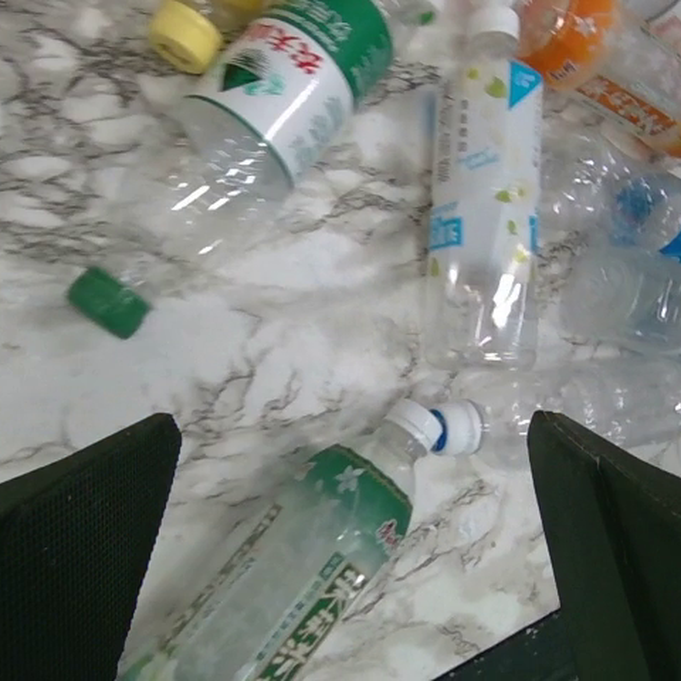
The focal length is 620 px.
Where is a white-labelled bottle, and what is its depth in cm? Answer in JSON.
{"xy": [478, 319], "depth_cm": 33.3}
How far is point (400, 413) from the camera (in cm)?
33.3
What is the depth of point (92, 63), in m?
0.285
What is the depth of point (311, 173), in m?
0.343
